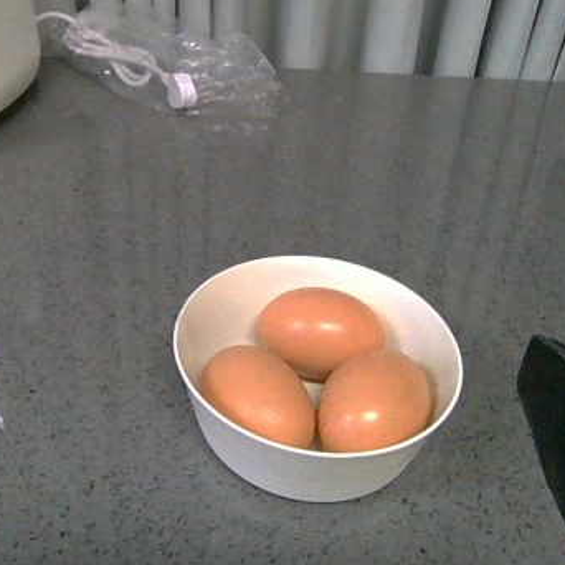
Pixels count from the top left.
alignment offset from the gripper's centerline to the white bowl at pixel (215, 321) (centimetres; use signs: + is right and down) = [0.3, 12.6]
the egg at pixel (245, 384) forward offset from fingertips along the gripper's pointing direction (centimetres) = 11.2
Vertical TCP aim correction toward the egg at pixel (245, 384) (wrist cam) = down
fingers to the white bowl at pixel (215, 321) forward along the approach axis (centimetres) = 15.9
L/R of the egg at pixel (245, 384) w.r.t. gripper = right
